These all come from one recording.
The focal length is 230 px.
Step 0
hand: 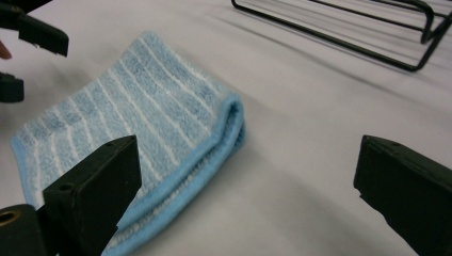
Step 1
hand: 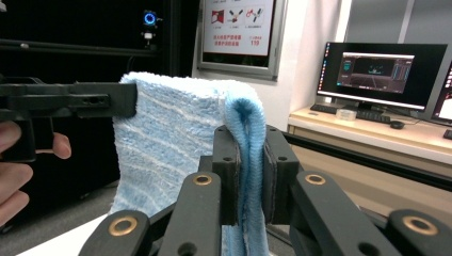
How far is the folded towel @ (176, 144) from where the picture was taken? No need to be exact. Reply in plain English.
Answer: The z-distance from the camera to the folded towel @ (176, 144) is 160 millimeters.
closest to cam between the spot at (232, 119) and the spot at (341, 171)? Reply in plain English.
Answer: Depth-wise, of the spot at (232, 119) and the spot at (341, 171), the nearer is the spot at (232, 119).
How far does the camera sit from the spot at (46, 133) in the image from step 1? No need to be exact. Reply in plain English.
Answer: From the lens, the spot at (46, 133) in the image from step 1 is about 180 millimeters away.
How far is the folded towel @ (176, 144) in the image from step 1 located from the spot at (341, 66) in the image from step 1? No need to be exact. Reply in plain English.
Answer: The distance of the folded towel @ (176, 144) in the image from step 1 from the spot at (341, 66) in the image from step 1 is about 1615 millimeters.
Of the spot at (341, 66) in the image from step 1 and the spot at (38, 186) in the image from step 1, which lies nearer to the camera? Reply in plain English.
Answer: When the spot at (341, 66) in the image from step 1 and the spot at (38, 186) in the image from step 1 are compared by distance to the camera, the closer is the spot at (38, 186) in the image from step 1.
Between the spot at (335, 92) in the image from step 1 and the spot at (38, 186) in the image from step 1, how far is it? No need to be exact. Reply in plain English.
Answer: In the real scene, the spot at (38, 186) in the image from step 1 and the spot at (335, 92) in the image from step 1 are separated by 1904 millimeters, point to point.
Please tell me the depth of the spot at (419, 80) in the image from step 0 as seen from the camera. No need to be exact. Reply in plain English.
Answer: Looking through the camera, the spot at (419, 80) in the image from step 0 is about 162 millimeters away.
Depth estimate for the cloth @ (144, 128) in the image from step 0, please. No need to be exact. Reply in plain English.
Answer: Along the camera's viewing axis, the cloth @ (144, 128) in the image from step 0 is 169 millimeters out.
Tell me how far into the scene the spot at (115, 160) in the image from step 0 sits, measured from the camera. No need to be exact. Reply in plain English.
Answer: From the look of it, the spot at (115, 160) in the image from step 0 is 73 millimeters from the camera.
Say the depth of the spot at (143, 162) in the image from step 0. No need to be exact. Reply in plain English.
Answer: From the look of it, the spot at (143, 162) in the image from step 0 is 150 millimeters from the camera.
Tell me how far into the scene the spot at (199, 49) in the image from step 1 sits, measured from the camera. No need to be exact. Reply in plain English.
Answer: The spot at (199, 49) in the image from step 1 sits 1603 millimeters from the camera.
